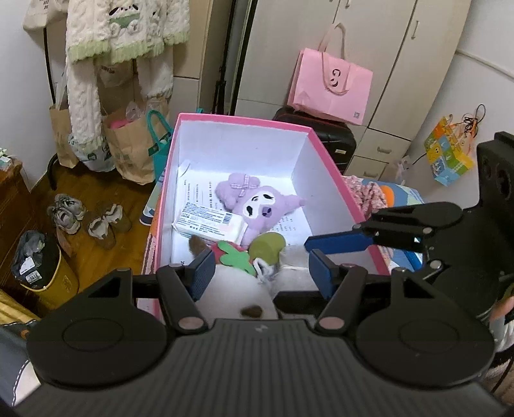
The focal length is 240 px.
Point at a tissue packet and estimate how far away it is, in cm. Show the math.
Location: (209, 221)
Opposite edges: (177, 217), (242, 232)
Apparent size = sqrt((242 - 177)^2 + (232 - 217)^2) = 67 px
Physical size: about 8.4 cm
Depth = focal length * physical size / apparent size = 240 * 8.4 / 67 = 30.1 cm
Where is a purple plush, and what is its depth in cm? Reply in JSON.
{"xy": [263, 208], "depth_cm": 31.6}
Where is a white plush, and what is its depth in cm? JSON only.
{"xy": [231, 298], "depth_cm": 19.2}
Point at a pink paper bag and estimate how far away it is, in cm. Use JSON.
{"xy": [331, 87], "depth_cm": 85.7}
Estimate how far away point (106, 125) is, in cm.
85.5
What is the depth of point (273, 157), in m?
0.389
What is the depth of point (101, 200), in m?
1.025
